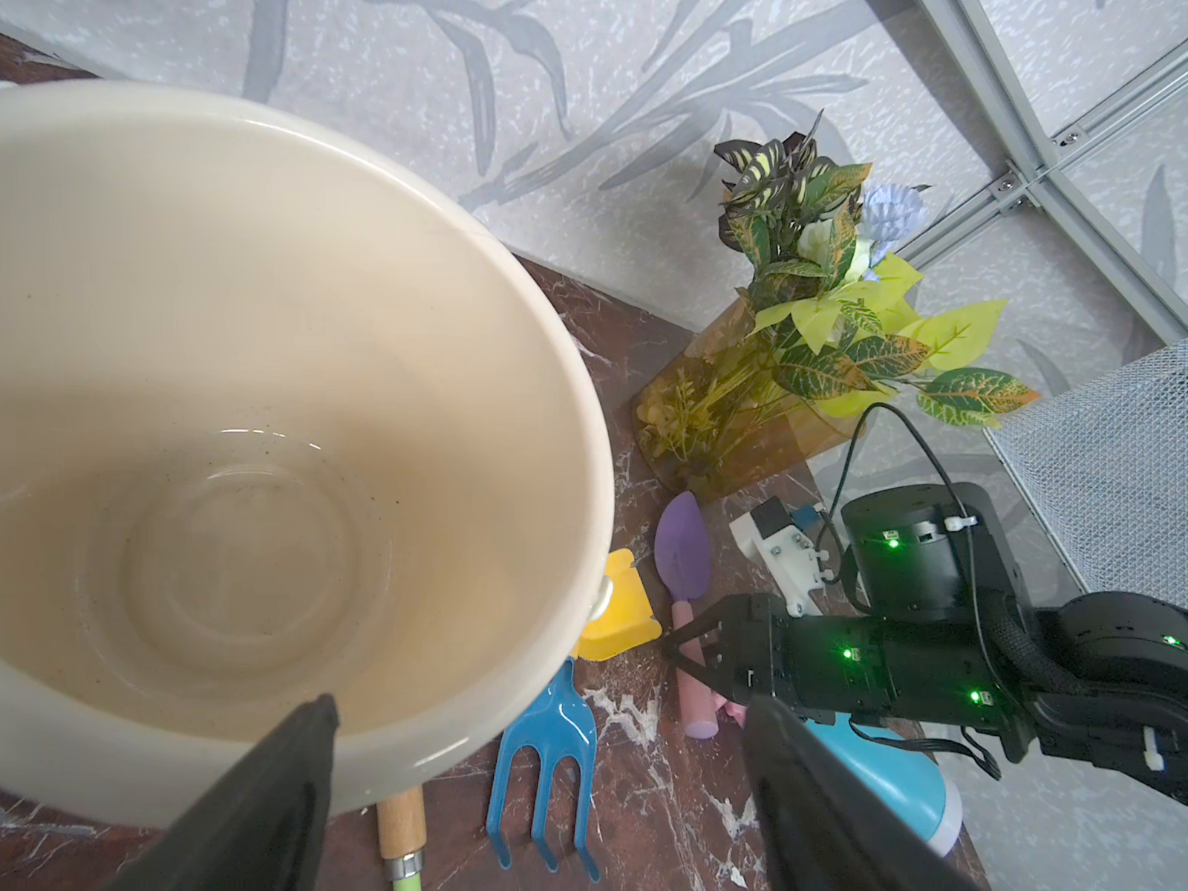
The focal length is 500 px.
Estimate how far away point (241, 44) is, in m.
0.400
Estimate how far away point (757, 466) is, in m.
0.501
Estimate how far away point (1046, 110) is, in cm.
57.4
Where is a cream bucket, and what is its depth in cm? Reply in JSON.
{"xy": [586, 431], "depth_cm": 20.3}
